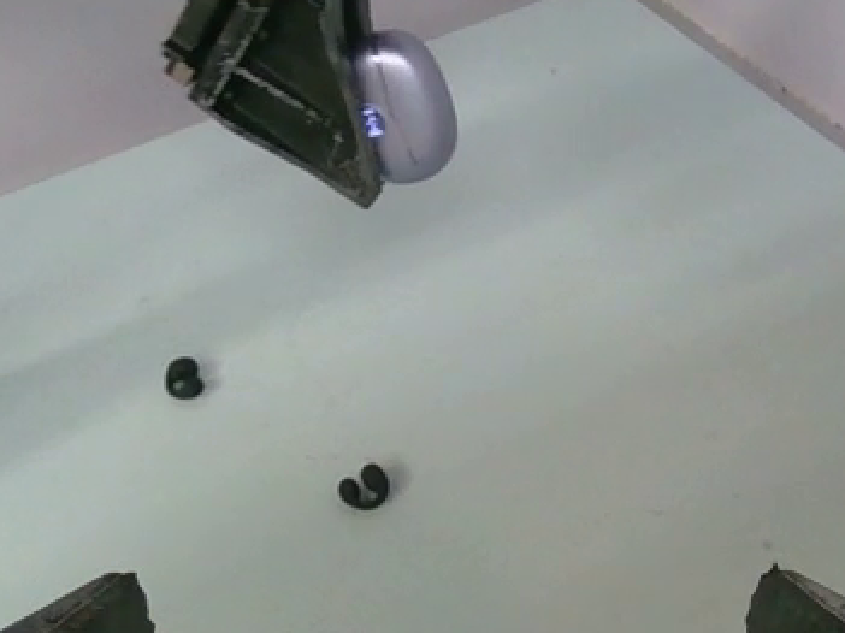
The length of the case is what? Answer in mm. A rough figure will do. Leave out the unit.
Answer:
61
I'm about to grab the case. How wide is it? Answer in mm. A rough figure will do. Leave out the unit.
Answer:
37
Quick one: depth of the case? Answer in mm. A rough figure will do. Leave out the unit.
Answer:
429
